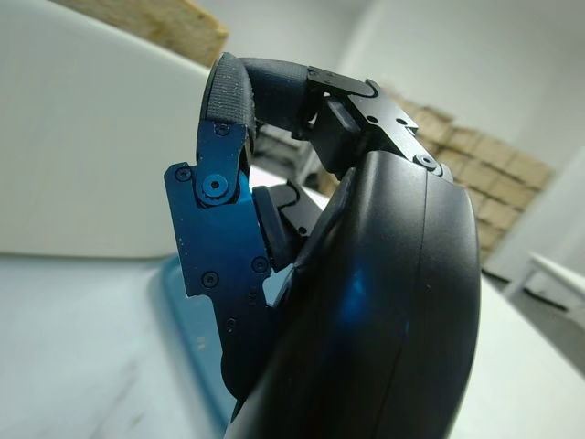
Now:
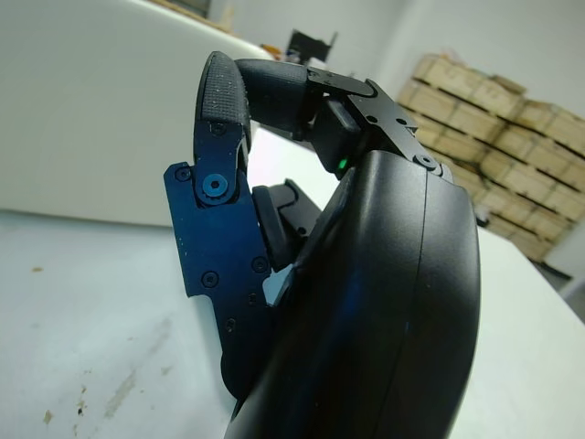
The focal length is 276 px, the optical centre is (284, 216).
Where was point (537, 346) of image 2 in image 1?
[489, 348]
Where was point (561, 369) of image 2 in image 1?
[512, 368]
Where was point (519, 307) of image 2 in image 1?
hidden
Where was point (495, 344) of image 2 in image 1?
hidden
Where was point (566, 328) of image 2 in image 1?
[511, 329]
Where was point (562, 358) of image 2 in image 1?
[512, 357]
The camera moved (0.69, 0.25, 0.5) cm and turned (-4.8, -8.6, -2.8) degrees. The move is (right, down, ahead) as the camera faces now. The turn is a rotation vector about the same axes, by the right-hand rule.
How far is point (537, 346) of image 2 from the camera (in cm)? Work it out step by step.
In image 1: (489, 348)
Lens distortion: too large to triangulate
Depth by eye ≈ 30.3 cm
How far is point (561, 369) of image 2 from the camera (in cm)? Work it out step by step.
In image 1: (512, 368)
Lens distortion: too large to triangulate
Depth by eye ≈ 28.4 cm
